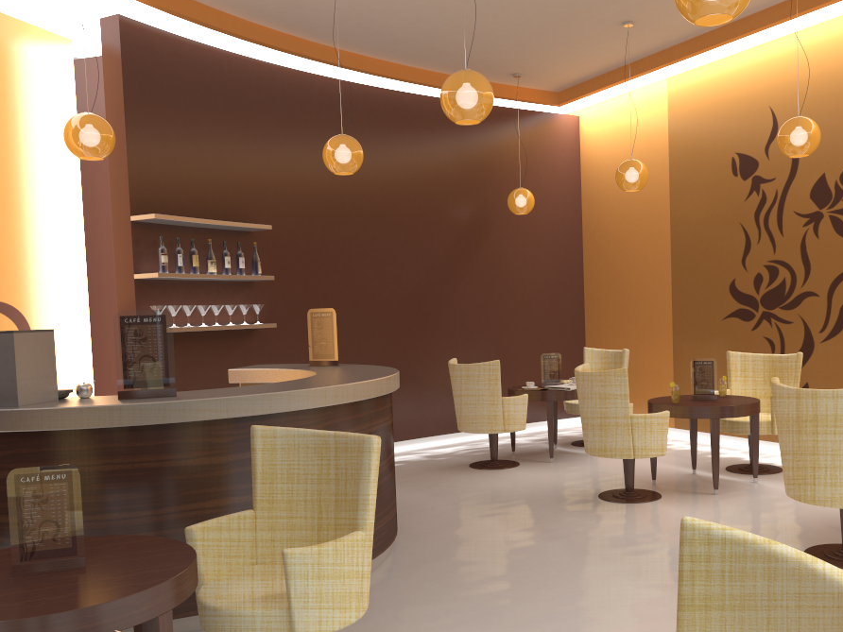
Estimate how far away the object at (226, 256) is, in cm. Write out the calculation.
Opposite edges: (225, 240), (224, 275)
Real size ≈ 29.6 cm
Apparent size = √((225 - 224)² + (275 - 240)²) = 35 px
Focal length ≈ 840 px
Distance from the camera = focal length · real size / apparent size = 840 · 29.6 / 35 = 710.4 cm
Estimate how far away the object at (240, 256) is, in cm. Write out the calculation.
Opposite edges: (239, 242), (240, 275)
Real size ≈ 29.1 cm
Apparent size = √((240 - 239)² + (275 - 242)²) = 33 px
Distance from the camera = focal length · real size / apparent size = 840 · 29.1 / 33 = 740.7 cm
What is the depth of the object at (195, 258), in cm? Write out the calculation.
Opposite edges: (194, 240), (194, 274)
Real size ≈ 28.2 cm
Apparent size = 274 - 240 = 34 px
Distance from the camera = focal length · real size / apparent size = 840 · 28.2 / 34 = 696.7 cm
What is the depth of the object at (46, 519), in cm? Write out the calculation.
Opposite edges: (46, 467), (46, 571)
Real size ≈ 32.9 cm
Apparent size = 571 - 467 = 104 px
Distance from the camera = focal length · real size / apparent size = 840 · 32.9 / 104 = 265.7 cm
